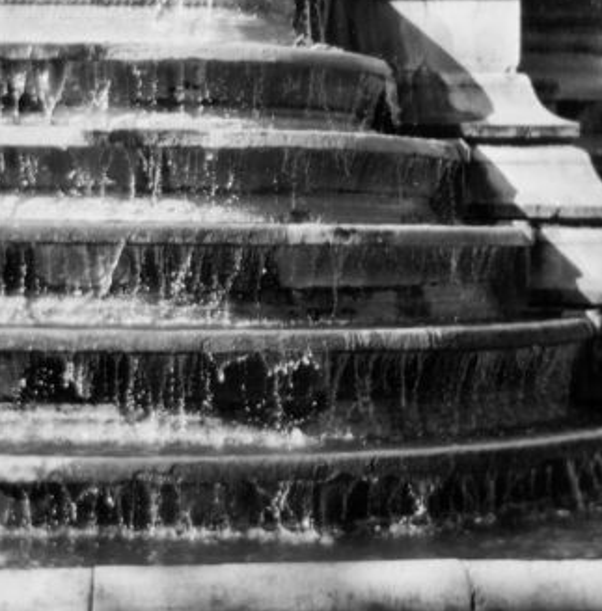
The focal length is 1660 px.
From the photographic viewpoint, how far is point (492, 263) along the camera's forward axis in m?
9.52

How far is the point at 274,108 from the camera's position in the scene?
971cm

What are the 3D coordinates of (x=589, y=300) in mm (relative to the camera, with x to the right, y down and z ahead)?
(1749, -32, 10143)

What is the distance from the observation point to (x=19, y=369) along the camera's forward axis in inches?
297

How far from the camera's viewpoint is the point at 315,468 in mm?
7233

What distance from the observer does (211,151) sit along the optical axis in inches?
340

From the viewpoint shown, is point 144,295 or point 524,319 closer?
point 144,295

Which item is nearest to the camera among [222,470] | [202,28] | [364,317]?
[222,470]

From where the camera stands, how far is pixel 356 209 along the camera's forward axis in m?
9.32

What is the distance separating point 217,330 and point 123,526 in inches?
41.3

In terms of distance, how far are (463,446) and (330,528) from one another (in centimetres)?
78

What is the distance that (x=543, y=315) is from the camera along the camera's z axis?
998cm

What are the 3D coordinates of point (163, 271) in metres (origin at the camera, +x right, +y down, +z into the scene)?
(-0.67, -0.17, 8.08)

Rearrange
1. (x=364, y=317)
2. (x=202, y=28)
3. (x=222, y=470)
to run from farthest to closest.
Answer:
(x=202, y=28), (x=364, y=317), (x=222, y=470)

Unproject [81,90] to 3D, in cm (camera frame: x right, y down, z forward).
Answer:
(-125, -122, 935)

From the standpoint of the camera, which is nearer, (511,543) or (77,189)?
(511,543)

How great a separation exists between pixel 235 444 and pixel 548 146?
15.4 ft

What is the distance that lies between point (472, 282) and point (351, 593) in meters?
4.30

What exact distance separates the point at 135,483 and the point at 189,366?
76 centimetres

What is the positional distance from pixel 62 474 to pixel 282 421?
123 cm

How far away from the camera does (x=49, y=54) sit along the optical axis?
9.25 metres

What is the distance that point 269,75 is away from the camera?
31.4 feet

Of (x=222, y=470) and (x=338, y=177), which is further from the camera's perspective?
(x=338, y=177)
